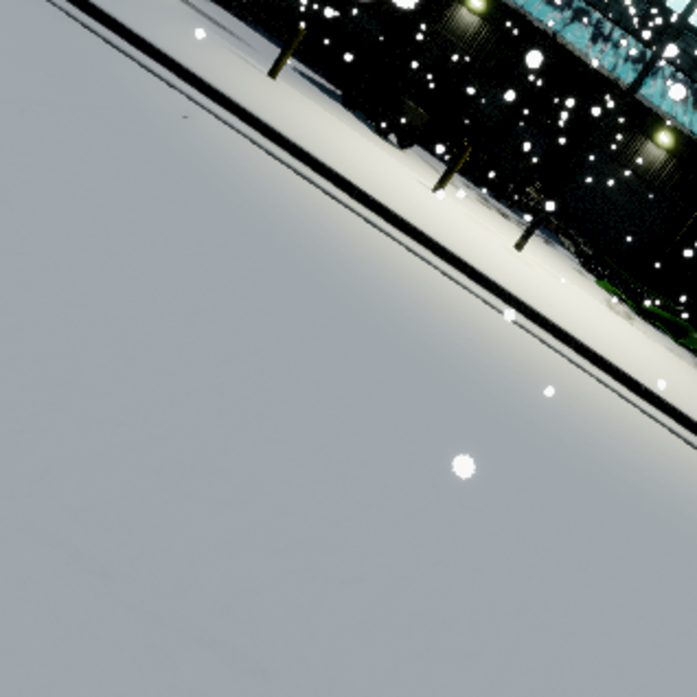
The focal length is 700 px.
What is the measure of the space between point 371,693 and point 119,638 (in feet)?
3.14

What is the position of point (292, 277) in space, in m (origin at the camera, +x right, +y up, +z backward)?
(-0.43, 0.63, -6.13)

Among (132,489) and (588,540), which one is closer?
(132,489)

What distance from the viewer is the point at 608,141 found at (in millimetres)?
26715

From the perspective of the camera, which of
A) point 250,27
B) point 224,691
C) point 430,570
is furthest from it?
point 250,27

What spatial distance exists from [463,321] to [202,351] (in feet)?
14.2

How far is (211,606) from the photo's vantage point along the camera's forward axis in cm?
286

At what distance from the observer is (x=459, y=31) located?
87.6ft

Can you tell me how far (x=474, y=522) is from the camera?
14.4ft

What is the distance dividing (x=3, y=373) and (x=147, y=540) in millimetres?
970

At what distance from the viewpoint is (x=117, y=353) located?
3.84m

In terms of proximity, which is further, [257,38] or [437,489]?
[257,38]

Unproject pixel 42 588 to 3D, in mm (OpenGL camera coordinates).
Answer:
(-920, -722, -2576)

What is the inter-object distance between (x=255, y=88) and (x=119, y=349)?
8.94 meters

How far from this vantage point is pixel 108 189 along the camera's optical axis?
5.47m

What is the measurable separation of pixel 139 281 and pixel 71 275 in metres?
0.44

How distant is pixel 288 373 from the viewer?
4673 mm

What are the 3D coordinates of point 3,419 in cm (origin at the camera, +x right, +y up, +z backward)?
(-128, -24, -307)

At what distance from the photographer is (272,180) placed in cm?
843

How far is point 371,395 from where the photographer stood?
5083 mm

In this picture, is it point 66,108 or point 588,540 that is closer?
point 588,540

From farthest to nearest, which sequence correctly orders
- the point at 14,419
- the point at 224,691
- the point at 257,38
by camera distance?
1. the point at 257,38
2. the point at 14,419
3. the point at 224,691

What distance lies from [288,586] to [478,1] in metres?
27.8
